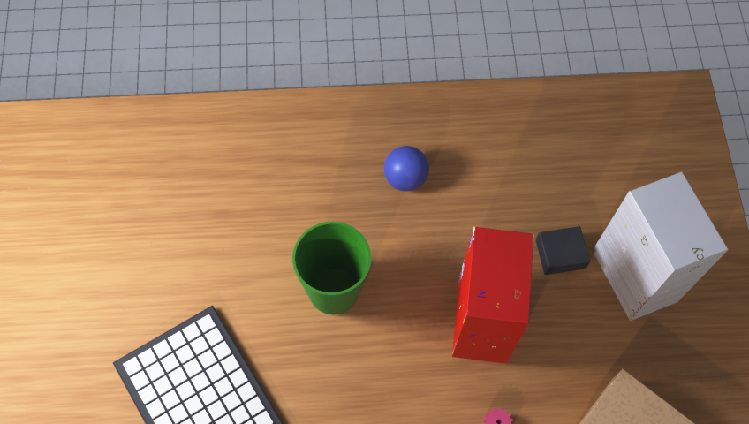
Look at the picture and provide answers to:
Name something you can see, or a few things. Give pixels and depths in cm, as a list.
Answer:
- block [562,250]: 112.7 cm
- box [658,246]: 97.8 cm

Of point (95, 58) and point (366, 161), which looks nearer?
point (366, 161)

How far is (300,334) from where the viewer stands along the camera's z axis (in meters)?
1.104

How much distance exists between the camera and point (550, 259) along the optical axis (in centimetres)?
112.2

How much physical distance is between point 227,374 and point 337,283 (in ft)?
0.553

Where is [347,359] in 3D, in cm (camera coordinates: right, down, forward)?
(-3.1, 17.1, 109.3)

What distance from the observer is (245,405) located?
105.5 centimetres

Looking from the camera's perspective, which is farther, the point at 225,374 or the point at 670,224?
the point at 225,374

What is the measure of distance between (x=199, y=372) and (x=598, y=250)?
19.47 inches

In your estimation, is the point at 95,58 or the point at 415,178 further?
the point at 95,58

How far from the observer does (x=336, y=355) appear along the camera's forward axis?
1.095 m

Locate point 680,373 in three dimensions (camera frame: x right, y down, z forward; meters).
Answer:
(0.357, 0.188, 1.094)

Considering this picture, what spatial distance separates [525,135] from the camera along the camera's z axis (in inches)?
48.04

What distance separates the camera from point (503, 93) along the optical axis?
124.6 cm

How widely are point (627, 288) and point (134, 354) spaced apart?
574mm

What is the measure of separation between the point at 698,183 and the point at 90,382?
78.3 cm

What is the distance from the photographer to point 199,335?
1.085 metres

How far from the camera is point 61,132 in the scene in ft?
3.965
